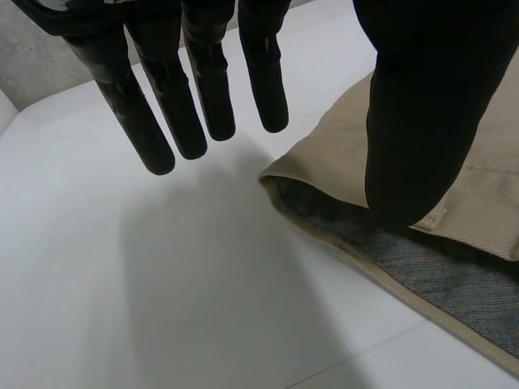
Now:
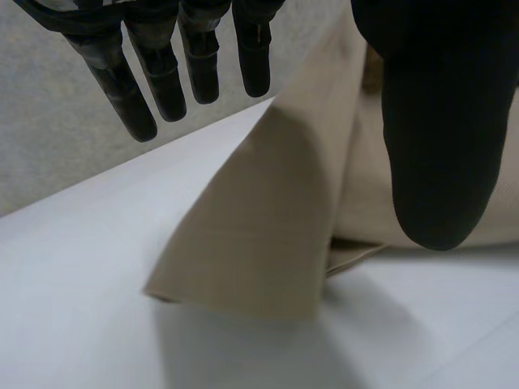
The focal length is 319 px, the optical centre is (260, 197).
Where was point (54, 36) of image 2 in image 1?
out of view
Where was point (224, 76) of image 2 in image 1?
out of view
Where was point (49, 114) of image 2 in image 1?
out of view
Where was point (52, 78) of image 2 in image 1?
out of view
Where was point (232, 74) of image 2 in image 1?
out of view
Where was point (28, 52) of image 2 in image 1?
out of view
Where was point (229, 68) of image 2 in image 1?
out of view
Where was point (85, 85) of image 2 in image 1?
out of view
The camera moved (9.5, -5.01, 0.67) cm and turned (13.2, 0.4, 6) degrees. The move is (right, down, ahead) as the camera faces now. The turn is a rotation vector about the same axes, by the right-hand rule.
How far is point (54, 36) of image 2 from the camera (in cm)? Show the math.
Same point in image 1: out of view, so can't triangulate
Depth by eye ≈ 46.8 cm
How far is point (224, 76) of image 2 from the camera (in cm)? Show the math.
Same point in image 1: out of view, so can't triangulate
Depth by eye ≈ 57.7 cm
